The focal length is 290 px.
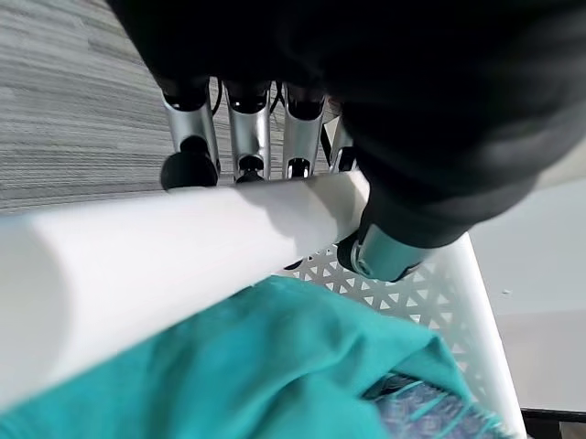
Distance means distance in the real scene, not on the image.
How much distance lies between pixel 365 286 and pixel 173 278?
15.9 cm

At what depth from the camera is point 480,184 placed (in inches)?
2.42

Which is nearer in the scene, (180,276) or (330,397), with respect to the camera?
(180,276)

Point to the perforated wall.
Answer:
(412, 292)

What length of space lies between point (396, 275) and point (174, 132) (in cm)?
10.5

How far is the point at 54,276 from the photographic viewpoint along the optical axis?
0.057m

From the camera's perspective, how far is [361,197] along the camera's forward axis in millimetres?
116

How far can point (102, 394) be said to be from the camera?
0.097m

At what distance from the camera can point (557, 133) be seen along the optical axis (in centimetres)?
5.4

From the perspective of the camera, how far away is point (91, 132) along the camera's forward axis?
55.3cm

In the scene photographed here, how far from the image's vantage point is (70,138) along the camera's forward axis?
1.722 ft

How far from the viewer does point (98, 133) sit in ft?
1.840

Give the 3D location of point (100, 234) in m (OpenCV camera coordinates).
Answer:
(-0.043, 0.000, 0.063)

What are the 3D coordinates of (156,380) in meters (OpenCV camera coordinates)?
(-0.053, 0.053, 0.106)

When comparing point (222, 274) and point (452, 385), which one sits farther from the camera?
point (452, 385)

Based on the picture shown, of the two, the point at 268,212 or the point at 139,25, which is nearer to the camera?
the point at 139,25

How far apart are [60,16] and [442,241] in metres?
0.814

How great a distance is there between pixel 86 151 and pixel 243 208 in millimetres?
614
